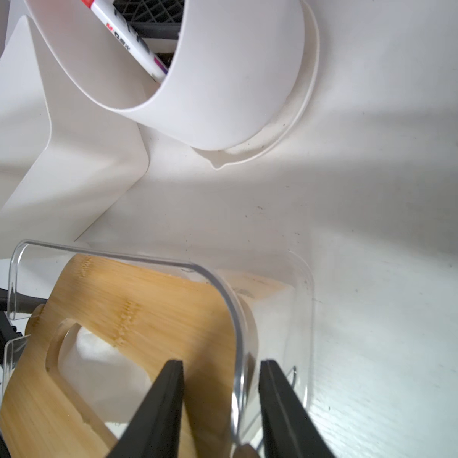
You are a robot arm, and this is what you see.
### How far does the white holder at 228,79 sit from the gripper fingertips? Measure in mm. Digits only.
113

